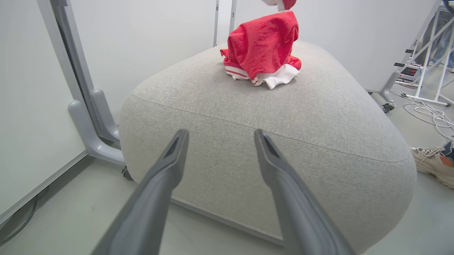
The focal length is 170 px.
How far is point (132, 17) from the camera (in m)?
0.58
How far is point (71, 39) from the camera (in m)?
0.42
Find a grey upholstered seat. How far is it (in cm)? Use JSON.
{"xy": [248, 106], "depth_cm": 28.7}
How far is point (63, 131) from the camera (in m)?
0.45
